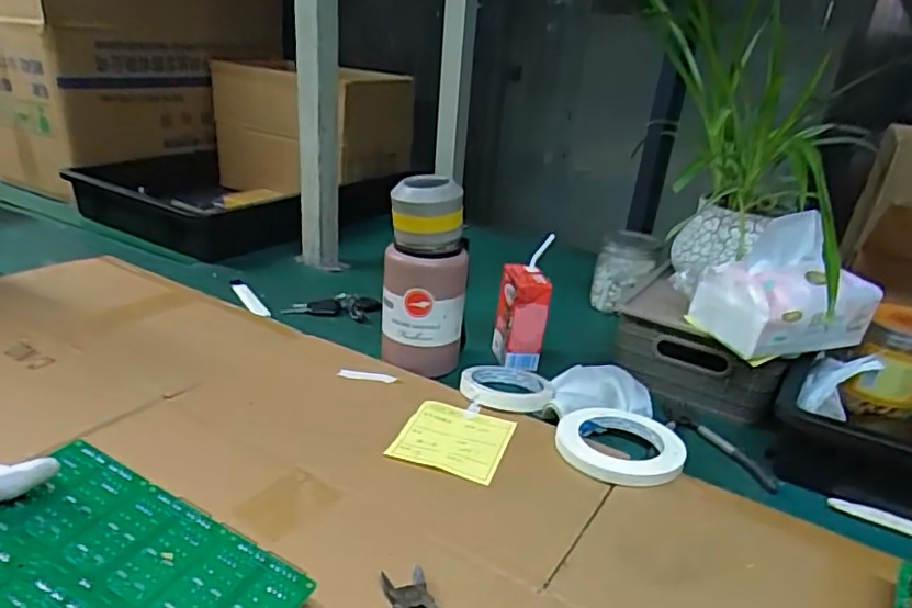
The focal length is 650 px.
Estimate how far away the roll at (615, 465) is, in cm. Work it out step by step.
Opposite edges: (555, 432), (684, 464)
Physical size ≈ 12.3 cm
Size in pixels = √((684 - 555)² + (464 - 432)²) = 133 px
Depth = focal length × physical size / size in pixels = 650 × 12.3 / 133 = 60.1 cm
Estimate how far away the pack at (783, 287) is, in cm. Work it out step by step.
Opposite edges: (687, 321), (819, 213)
Physical size ≈ 16.6 cm
Size in pixels = √((819 - 687)² + (321 - 213)²) = 171 px
Depth = focal length × physical size / size in pixels = 650 × 16.6 / 171 = 63.1 cm
